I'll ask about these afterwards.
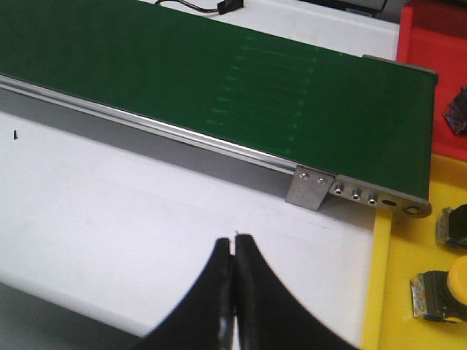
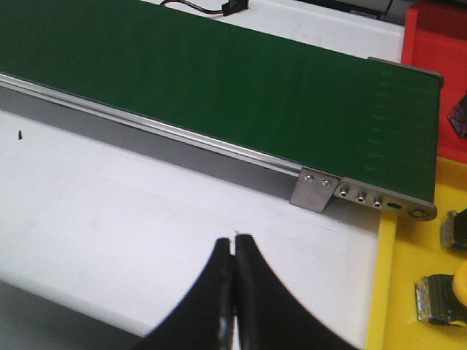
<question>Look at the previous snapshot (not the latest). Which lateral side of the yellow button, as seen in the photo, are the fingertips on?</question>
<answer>left</answer>
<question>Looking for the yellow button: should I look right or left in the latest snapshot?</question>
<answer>right</answer>
